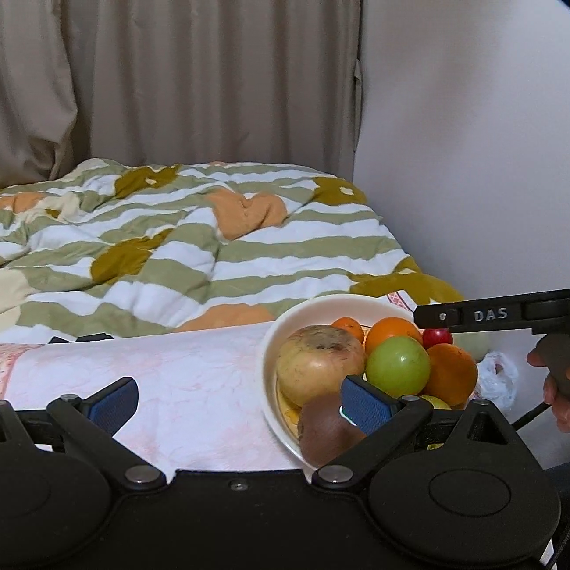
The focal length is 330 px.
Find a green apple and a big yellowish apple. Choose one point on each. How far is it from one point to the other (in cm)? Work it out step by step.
Green apple: at (397, 366), depth ~ 21.9 cm
Big yellowish apple: at (321, 364), depth ~ 22.8 cm
Offset in the image plane ~ 5.8 cm
Depth offset = 22.8 - 21.9 = 0.9 cm
Total distance = sqrt(offset in the image plane**2 + depth offset**2) = sqrt(5.8**2 + 0.9**2) = 5.9 cm
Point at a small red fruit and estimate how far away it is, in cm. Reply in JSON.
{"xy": [437, 336], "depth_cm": 25.5}
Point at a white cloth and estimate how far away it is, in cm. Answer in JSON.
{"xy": [187, 377], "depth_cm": 29.1}
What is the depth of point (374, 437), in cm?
7.6
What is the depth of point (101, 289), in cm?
64.8
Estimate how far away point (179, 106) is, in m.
1.09
